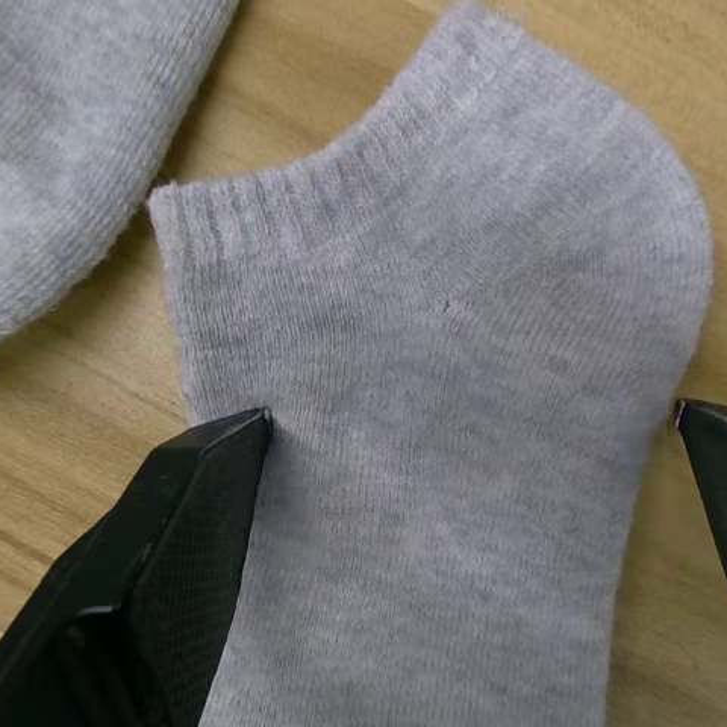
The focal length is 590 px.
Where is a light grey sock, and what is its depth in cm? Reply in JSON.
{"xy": [459, 296], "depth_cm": 9.5}
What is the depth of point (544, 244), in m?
0.095
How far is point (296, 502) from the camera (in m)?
0.099
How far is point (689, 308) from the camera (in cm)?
9.7
